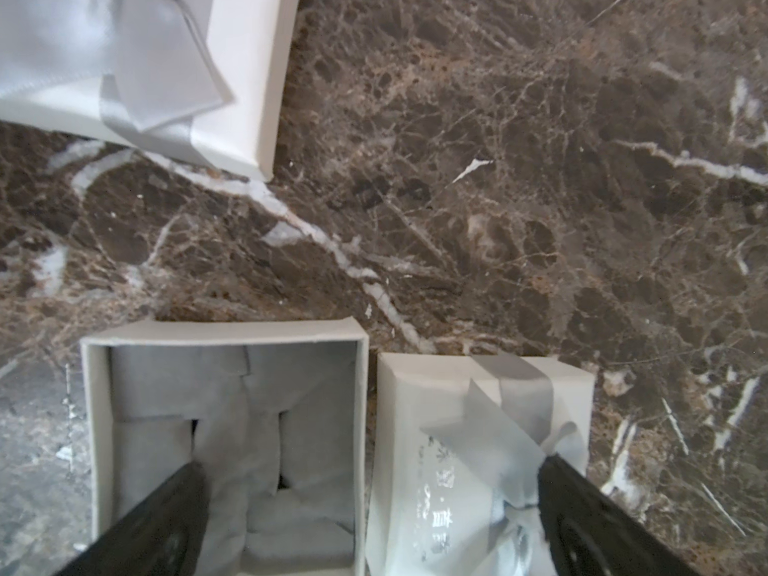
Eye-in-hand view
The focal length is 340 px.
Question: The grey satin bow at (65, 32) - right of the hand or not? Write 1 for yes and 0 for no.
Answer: 0

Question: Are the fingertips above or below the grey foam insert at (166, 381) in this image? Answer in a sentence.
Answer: In the image, the fingertips are below the grey foam insert at (166, 381).

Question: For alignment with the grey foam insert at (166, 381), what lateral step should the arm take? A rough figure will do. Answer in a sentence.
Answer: Lining my fingers up with the grey foam insert at (166, 381) takes a sideways move of 0.06 meters to the left.

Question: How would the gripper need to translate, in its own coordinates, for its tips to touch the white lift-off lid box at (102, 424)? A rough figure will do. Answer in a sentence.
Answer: I can touch the white lift-off lid box at (102, 424) with my fingertips by moving 0.07 meters to the left, 0.02 meters up and 0.00 meters back.

